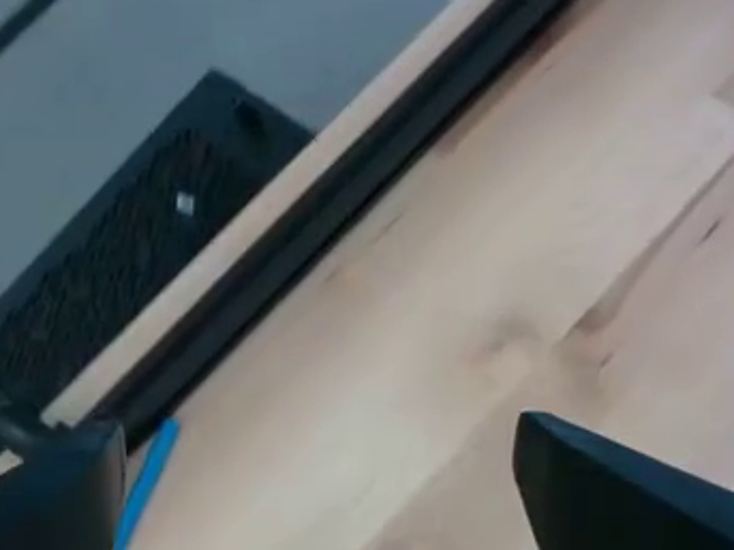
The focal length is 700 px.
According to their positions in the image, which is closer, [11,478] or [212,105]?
[11,478]

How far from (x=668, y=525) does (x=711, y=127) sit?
0.27 m

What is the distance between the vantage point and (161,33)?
156.6cm

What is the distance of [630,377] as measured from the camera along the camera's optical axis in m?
0.27

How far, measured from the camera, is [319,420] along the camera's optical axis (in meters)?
0.28

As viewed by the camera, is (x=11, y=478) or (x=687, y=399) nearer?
(x=11, y=478)

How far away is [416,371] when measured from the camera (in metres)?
0.28

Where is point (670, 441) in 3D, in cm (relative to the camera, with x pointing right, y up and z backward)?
(10.5, -5.9, -25.9)

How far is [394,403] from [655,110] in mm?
163

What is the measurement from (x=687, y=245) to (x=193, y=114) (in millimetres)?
505

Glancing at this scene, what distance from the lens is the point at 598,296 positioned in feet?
0.93

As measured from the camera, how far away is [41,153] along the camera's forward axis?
4.834 feet

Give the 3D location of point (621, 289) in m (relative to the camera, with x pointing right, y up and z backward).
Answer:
(0.095, -0.006, -0.283)

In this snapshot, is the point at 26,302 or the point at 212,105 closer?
the point at 26,302

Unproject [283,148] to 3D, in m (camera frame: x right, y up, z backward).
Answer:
(-0.079, 0.116, -0.647)

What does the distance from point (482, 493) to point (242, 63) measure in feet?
4.54

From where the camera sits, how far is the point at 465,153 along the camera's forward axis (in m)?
0.32

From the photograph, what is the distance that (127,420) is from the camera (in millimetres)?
268

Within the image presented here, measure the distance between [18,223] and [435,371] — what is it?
4.518ft

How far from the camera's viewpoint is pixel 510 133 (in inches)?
12.46

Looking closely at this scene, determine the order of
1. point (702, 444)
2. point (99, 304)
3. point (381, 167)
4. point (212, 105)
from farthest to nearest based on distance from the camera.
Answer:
point (212, 105) > point (99, 304) > point (381, 167) > point (702, 444)

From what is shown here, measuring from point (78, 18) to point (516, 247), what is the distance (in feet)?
5.39

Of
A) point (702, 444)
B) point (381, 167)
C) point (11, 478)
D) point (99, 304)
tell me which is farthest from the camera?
point (99, 304)
